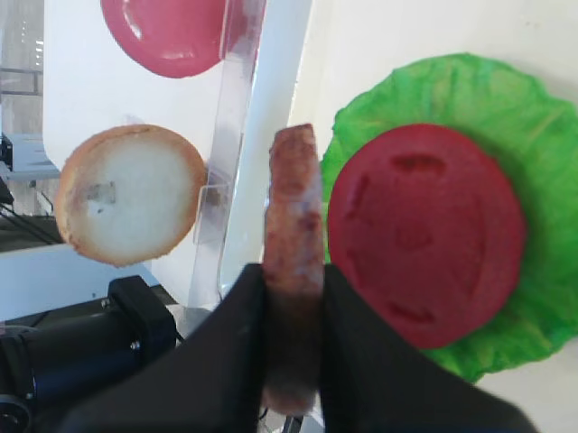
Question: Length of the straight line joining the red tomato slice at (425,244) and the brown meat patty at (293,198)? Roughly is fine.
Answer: 3 inches.

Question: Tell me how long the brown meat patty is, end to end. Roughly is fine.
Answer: 3 inches.

